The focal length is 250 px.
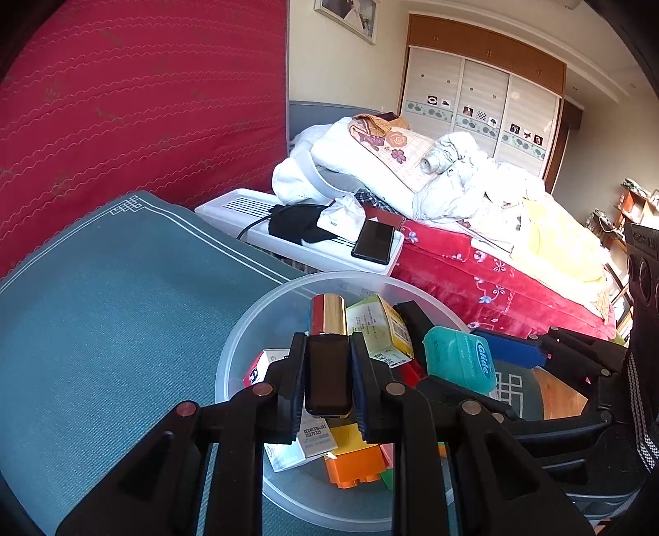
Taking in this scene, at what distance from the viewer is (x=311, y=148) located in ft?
3.580

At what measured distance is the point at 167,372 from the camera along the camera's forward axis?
7.00 inches

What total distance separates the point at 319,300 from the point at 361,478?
115 mm

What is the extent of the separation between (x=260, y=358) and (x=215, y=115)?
0.800 meters

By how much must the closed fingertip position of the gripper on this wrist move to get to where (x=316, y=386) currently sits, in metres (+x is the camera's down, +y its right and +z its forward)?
(0.010, -0.003, -0.032)

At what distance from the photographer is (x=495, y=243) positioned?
95.0cm

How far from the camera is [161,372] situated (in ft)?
0.577

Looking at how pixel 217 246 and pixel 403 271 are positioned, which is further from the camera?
pixel 403 271

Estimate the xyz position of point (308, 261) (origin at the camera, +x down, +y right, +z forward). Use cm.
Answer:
(-3.1, -3.3, 52.5)

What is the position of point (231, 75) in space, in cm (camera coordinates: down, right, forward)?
(-67.2, -31.3, 60.7)

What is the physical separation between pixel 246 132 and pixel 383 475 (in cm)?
98.9

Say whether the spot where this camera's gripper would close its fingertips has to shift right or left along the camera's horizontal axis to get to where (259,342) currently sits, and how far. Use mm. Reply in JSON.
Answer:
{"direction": "left", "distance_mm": 53}

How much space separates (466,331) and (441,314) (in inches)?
1.26

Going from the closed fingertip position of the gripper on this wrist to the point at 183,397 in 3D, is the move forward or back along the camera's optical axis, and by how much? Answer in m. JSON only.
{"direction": "forward", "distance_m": 0.035}

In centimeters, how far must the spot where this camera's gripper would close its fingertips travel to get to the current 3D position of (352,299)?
13.1

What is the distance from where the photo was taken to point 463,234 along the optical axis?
1000 millimetres

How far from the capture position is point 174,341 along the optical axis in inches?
7.96

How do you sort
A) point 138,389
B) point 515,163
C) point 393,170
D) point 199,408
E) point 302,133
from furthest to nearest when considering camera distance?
point 515,163
point 302,133
point 393,170
point 138,389
point 199,408

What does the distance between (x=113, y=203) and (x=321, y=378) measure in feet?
1.873

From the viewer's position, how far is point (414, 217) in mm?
1049

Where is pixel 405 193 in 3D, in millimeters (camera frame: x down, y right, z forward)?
(-363, 353, 1039)

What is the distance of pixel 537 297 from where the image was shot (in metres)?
0.847

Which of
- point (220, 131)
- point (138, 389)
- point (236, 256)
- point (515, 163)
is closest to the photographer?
point (138, 389)

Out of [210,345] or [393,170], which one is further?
[393,170]

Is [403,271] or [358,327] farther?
[403,271]

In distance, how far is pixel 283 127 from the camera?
0.979m

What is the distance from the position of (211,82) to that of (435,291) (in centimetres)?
120.2
